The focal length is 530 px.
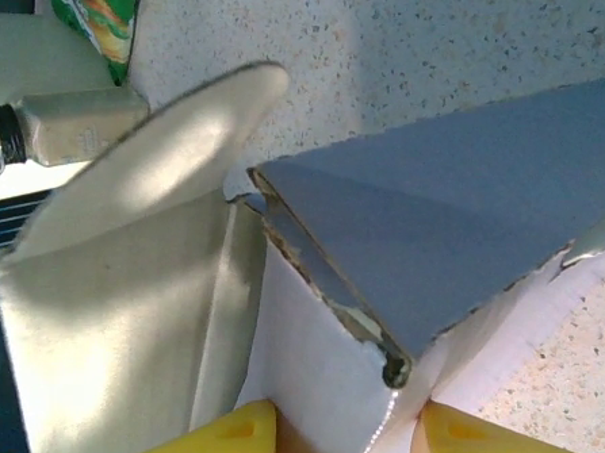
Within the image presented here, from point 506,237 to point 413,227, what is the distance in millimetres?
15

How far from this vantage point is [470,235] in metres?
0.075

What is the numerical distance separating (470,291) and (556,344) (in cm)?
14.1

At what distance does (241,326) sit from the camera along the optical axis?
0.279 ft

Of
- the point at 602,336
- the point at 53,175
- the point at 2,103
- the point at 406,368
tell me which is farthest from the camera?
the point at 53,175

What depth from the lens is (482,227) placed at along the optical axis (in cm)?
7.7

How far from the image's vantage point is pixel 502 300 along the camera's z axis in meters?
0.074

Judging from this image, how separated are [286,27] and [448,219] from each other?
0.217m

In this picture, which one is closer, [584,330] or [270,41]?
[584,330]

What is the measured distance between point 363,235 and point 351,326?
0.043 feet

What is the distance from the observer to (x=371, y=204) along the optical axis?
0.076 metres

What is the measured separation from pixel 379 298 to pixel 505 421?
0.600 ft

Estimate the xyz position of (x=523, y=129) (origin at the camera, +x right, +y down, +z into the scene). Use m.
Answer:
(0.044, -0.020, 0.103)

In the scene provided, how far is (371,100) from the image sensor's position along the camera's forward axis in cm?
23.2

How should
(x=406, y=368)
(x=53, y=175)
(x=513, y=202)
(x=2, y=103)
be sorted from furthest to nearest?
(x=53, y=175), (x=2, y=103), (x=513, y=202), (x=406, y=368)

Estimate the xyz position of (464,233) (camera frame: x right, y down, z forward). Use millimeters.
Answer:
(24, 1, 75)

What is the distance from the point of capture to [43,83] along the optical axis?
0.436m

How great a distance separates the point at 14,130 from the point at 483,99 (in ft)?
1.088

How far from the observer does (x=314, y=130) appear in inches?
10.60

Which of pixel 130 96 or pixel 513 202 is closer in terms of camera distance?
pixel 513 202

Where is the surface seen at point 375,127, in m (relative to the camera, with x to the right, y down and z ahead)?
(0.033, -0.044, 0.234)

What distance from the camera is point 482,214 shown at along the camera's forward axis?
0.262 ft

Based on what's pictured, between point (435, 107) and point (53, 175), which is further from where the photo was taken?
point (53, 175)
